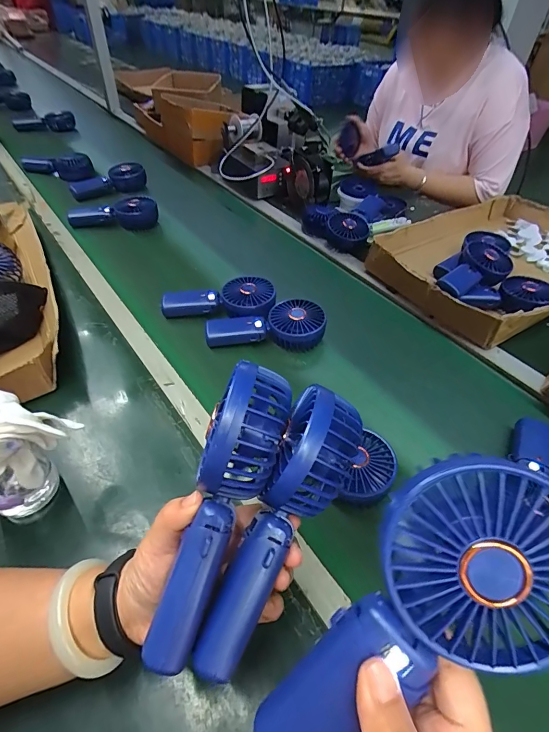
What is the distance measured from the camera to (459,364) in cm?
65.8

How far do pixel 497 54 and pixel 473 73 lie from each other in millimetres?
54

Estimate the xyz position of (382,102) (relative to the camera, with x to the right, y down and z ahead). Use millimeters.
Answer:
(325, -789, 1156)

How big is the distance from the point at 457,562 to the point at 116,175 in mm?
999

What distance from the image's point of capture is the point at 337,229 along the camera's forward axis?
796 mm

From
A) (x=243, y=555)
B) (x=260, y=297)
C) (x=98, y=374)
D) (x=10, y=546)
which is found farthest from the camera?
(x=260, y=297)

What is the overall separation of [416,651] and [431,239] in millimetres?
810

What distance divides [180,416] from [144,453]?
6.4cm

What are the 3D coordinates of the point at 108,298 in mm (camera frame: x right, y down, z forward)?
(-278, -113, 646)

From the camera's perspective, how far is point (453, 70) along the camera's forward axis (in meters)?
0.965

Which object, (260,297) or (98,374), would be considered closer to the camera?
(98,374)

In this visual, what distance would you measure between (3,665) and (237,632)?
16.7 cm

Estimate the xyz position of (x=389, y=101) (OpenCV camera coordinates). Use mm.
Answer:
(341, -784, 1141)

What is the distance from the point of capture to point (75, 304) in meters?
0.615

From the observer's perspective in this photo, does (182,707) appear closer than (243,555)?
No

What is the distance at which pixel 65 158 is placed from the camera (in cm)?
91.2

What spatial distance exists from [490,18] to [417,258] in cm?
60.7

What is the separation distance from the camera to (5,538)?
0.379 meters

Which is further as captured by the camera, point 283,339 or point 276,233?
point 276,233

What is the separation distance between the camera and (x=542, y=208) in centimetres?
91.8

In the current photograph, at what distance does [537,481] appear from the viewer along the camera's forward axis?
0.528 ft

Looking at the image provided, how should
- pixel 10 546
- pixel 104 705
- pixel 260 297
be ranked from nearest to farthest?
pixel 104 705 < pixel 10 546 < pixel 260 297

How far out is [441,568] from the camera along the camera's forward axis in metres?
0.166
